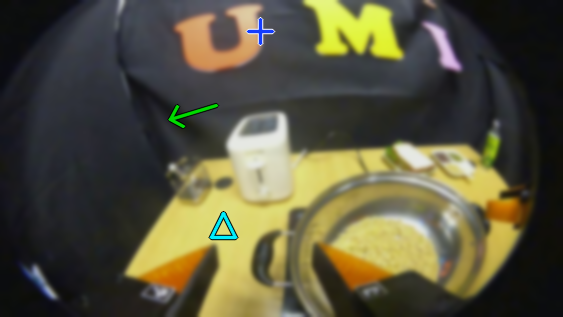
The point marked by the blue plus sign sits 17.4 in from the camera.
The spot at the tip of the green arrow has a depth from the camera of 22.0 in.
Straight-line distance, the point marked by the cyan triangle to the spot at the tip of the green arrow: 18.9 in.
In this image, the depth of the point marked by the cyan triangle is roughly 12.8 in.
